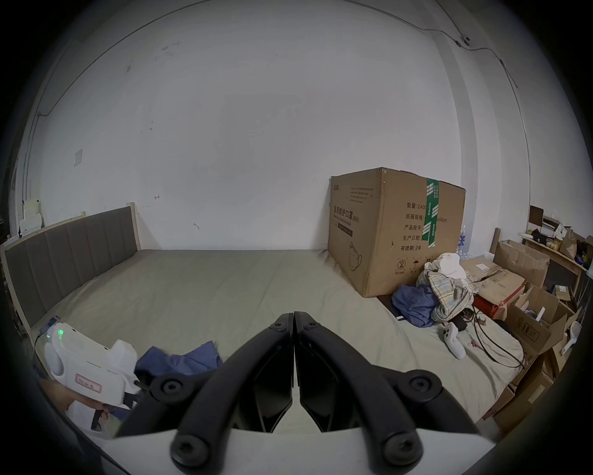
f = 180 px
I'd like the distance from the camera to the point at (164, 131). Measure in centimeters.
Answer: That's 88 centimeters.
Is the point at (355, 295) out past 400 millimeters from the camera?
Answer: yes
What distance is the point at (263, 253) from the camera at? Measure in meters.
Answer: Looks like 1.10 meters.
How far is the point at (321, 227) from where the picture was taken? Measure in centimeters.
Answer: Its depth is about 120 centimeters.
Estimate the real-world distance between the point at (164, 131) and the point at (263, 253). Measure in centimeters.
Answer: Roughly 117 centimeters.
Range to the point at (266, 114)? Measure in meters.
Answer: Its depth is about 0.95 meters.
